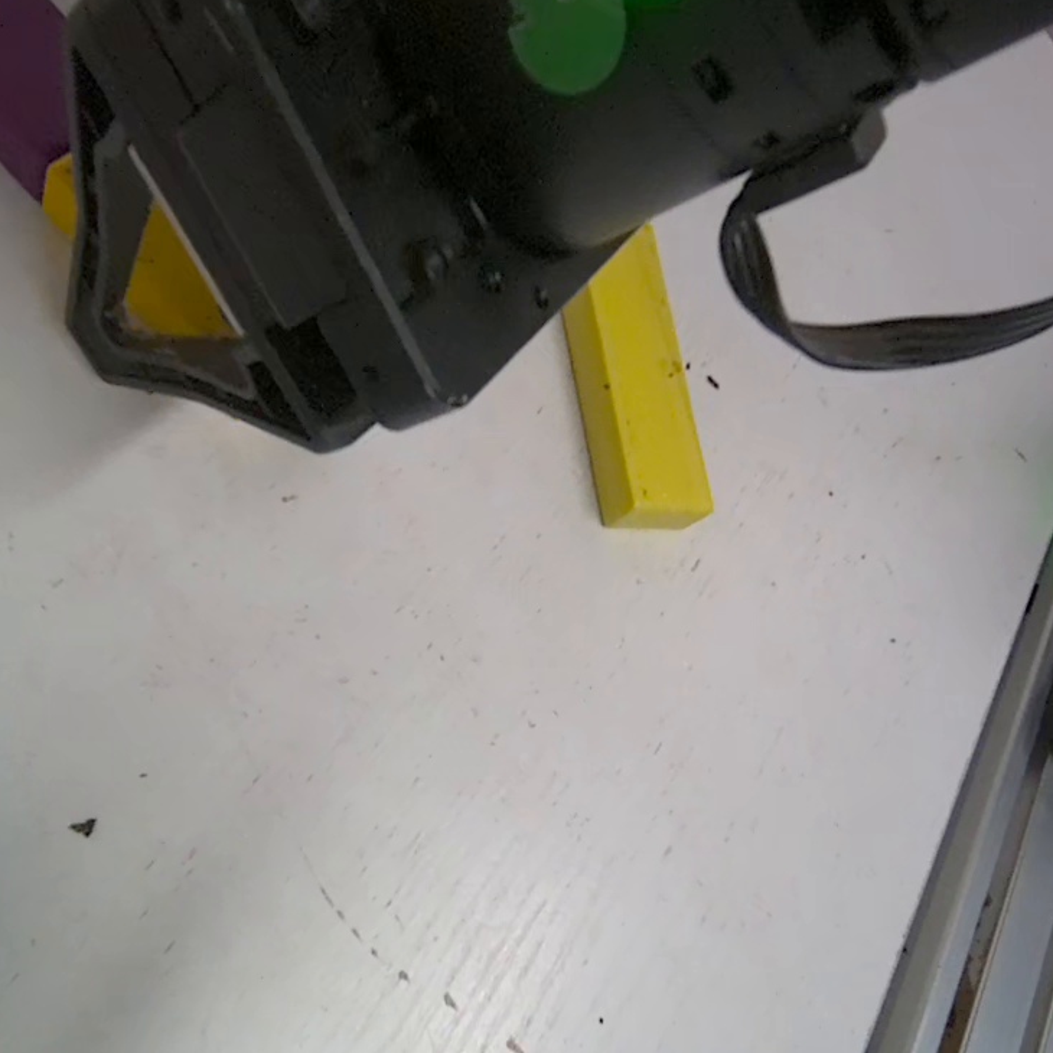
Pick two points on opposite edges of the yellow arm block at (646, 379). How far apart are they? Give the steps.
Physical span ≈ 3.2 cm
Opposite edges: (578, 394), (685, 372)
Apparent span = √((685 - 578)² + (394 - 372)²) = 109 px
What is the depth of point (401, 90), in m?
0.137
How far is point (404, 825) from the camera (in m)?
0.216
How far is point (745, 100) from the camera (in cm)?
12.1
